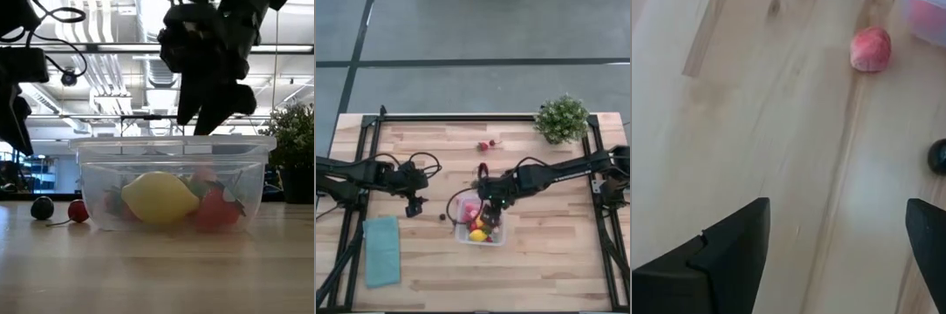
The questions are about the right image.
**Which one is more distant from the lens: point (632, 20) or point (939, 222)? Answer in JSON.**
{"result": "point (632, 20)"}

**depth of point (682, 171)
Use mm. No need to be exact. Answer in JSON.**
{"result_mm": 199}

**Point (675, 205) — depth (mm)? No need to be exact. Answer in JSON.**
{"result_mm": 195}

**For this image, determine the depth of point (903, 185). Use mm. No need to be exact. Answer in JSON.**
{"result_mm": 188}

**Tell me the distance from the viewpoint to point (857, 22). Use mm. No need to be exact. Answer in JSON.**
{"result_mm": 212}

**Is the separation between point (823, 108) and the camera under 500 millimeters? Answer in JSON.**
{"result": true}

